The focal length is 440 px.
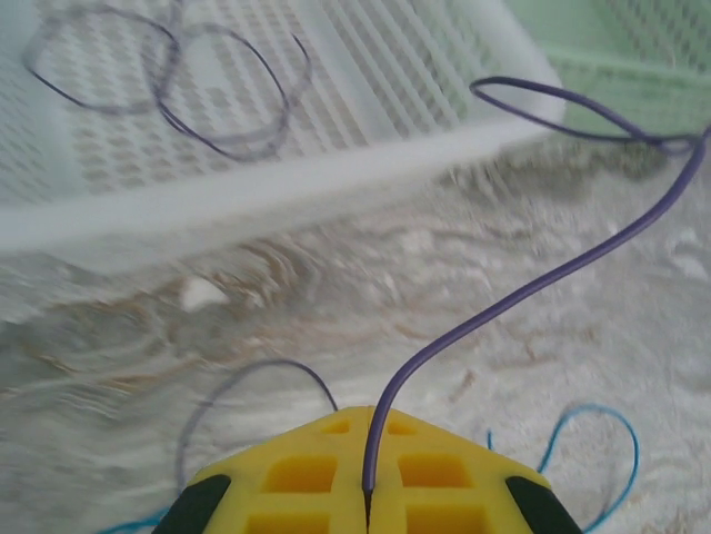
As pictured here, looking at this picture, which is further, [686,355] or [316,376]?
[686,355]

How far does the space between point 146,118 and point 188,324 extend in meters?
0.128

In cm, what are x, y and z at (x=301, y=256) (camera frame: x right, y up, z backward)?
(-3.4, 0.6, -24.9)

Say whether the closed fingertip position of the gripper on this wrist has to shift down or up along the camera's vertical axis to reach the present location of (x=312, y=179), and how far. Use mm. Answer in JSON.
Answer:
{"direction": "up", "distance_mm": 64}

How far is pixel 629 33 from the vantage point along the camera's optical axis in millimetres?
445

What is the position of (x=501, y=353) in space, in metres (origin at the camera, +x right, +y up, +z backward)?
(0.083, -0.050, -0.257)

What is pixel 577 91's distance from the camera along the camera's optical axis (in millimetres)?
309

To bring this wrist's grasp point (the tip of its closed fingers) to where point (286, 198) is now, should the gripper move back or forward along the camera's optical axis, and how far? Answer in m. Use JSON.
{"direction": "forward", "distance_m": 0.046}

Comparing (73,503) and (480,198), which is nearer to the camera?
(73,503)

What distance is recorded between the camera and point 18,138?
0.680ft

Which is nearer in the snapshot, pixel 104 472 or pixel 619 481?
pixel 104 472

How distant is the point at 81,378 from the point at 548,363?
0.813ft

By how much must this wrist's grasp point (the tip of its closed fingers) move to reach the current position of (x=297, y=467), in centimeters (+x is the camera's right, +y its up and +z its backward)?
(-1.2, 0.2, 2.1)

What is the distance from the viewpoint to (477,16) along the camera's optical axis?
232 millimetres

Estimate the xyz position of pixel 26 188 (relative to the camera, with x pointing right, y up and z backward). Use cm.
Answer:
(-15.5, 3.7, -20.0)

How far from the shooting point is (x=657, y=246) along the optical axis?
341 mm

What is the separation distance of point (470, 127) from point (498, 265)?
13.1cm

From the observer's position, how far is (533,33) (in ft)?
1.415

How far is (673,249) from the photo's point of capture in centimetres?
34.5

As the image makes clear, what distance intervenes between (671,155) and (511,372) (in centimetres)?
30.7

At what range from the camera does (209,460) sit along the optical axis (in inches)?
7.49

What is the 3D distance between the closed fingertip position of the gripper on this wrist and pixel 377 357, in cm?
14.2

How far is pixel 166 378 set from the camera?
200 mm

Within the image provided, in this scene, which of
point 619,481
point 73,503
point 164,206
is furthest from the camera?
point 619,481

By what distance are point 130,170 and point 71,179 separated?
0.092ft

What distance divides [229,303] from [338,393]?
2.85 inches

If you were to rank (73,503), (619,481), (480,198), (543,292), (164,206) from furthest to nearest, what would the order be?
(480,198) > (543,292) > (619,481) > (73,503) > (164,206)
